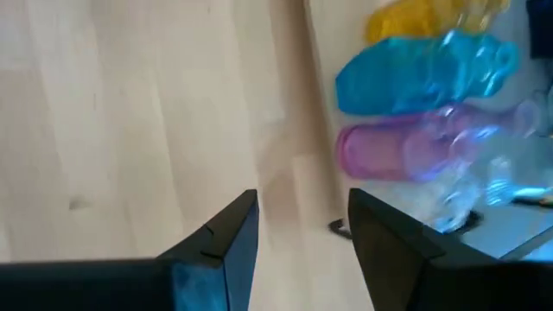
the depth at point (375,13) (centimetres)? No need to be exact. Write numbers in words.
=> Thirty-five centimetres
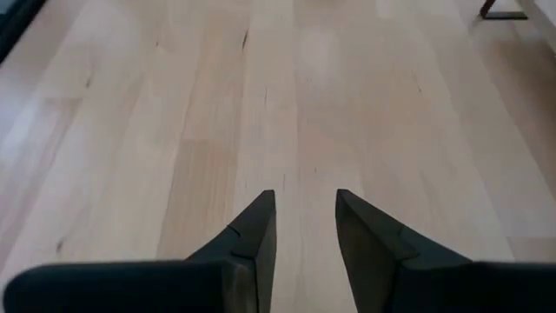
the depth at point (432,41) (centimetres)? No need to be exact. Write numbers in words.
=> Twenty-nine centimetres
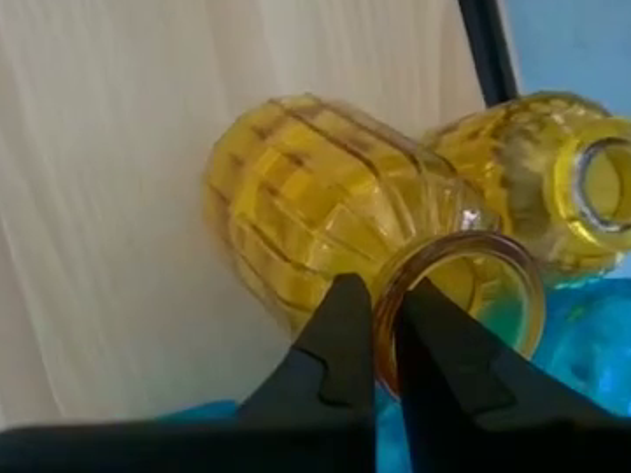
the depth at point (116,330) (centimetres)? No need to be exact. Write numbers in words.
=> Twenty-one centimetres
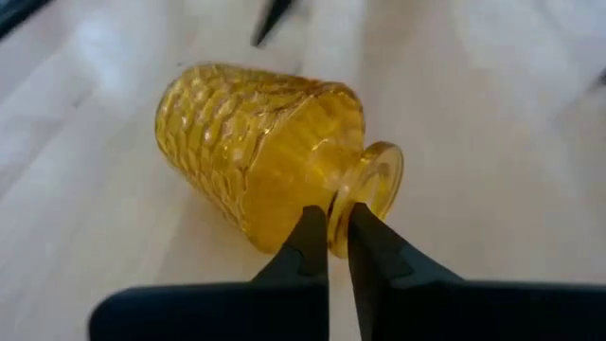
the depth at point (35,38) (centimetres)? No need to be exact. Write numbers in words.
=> Twenty-five centimetres
